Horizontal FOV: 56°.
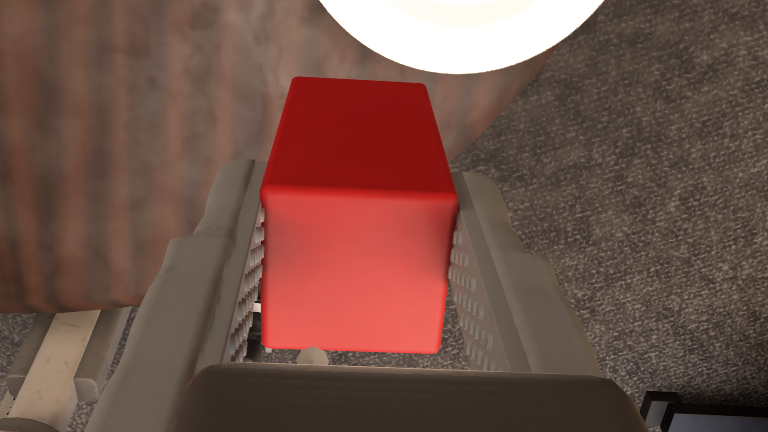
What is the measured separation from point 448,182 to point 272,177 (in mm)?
36

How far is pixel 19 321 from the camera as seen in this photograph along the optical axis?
1215 millimetres

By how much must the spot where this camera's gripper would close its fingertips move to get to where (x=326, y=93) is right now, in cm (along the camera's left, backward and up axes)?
(1.0, -3.1, 3.0)

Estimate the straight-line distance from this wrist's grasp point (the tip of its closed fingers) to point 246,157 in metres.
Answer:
0.46

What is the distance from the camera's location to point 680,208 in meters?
1.17

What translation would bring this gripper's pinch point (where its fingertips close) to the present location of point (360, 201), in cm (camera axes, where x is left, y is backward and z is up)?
(-0.1, 2.4, -0.1)

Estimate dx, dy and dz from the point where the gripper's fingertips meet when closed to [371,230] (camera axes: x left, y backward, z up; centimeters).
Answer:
(-0.4, 2.1, -0.7)

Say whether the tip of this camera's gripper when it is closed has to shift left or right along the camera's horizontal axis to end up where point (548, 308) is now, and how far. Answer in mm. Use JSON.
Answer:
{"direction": "right", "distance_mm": 32}

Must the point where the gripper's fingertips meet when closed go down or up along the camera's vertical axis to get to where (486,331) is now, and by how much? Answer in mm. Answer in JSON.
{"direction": "down", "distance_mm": 23}

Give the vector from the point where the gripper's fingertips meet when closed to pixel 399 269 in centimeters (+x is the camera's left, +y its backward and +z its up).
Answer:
(-0.9, 1.6, -1.5)

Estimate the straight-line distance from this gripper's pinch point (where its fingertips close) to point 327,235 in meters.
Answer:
0.02

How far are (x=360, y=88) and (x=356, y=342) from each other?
0.08m

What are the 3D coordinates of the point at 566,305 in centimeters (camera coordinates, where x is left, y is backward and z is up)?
(-3.0, -11.9, -1.5)

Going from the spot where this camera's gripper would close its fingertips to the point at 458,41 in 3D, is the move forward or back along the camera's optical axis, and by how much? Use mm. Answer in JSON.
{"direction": "forward", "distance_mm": 391}

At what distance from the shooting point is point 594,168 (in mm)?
1133

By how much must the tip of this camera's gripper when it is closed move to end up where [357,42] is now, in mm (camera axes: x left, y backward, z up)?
(15, -400, 131)

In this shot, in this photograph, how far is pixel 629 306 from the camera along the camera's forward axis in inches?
49.43

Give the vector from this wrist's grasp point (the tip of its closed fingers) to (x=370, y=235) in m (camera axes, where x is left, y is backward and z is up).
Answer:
(-0.003, 0.020, -0.008)

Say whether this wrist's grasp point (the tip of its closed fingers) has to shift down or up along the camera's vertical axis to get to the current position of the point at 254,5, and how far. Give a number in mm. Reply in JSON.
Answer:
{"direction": "up", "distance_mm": 156}

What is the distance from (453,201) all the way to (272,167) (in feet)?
0.13
